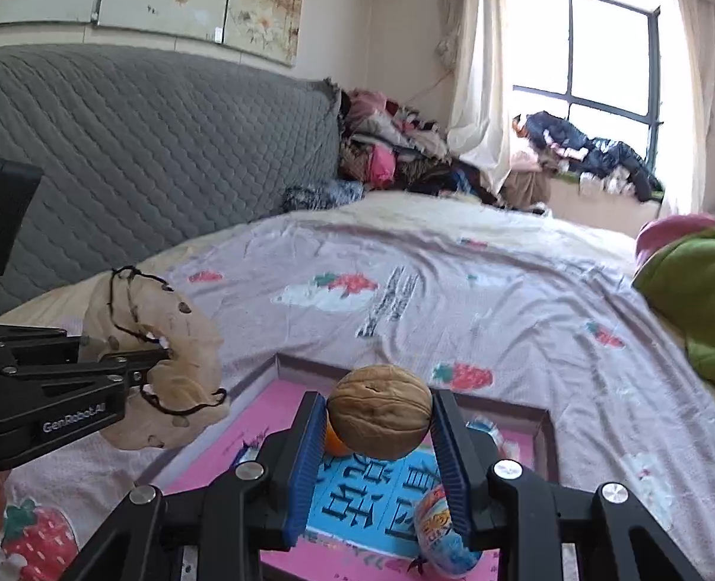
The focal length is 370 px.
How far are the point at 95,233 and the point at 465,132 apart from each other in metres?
2.23

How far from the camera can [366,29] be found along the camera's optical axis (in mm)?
2328

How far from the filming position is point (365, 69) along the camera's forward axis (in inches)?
96.63

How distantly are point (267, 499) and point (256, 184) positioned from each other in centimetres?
126.7

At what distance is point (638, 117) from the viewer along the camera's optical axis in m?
2.32

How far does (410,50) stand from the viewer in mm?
2348

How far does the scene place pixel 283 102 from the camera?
1338 millimetres

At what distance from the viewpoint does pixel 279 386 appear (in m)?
0.39

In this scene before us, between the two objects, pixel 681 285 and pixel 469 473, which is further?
pixel 681 285

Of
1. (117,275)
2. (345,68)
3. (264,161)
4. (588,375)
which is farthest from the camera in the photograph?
(345,68)

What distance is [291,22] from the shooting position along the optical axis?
59.23 inches

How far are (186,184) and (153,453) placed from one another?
33.13 inches

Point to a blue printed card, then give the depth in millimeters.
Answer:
(378, 504), 246 millimeters

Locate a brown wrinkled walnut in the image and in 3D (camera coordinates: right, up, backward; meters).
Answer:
(381, 412), at (0.006, -0.034, -0.097)

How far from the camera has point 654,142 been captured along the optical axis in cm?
232.9

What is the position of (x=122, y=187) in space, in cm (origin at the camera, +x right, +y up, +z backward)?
(-56.8, 25.3, -72.1)

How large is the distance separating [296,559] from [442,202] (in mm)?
1568

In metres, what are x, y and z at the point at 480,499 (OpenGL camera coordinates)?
(0.024, -0.042, -0.061)

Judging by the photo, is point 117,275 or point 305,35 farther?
point 305,35
